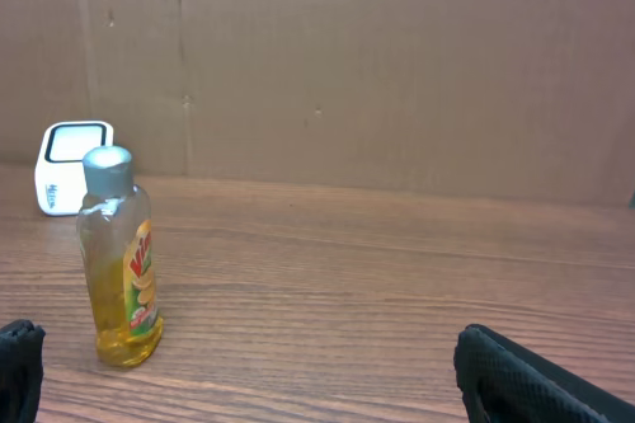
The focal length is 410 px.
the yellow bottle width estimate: 4.7 centimeters
